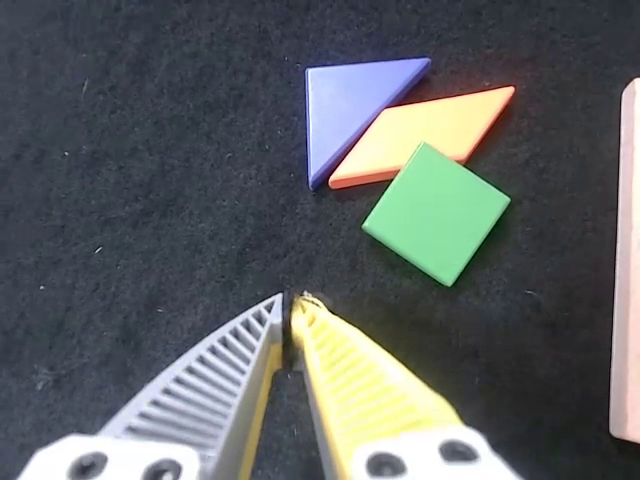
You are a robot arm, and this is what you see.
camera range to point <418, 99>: 6.7 in.
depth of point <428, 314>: 6.0 in.
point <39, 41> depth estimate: 7.7 in.
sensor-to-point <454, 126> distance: 6.3 in.
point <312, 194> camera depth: 6.5 in.
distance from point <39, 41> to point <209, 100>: 3.3 in.
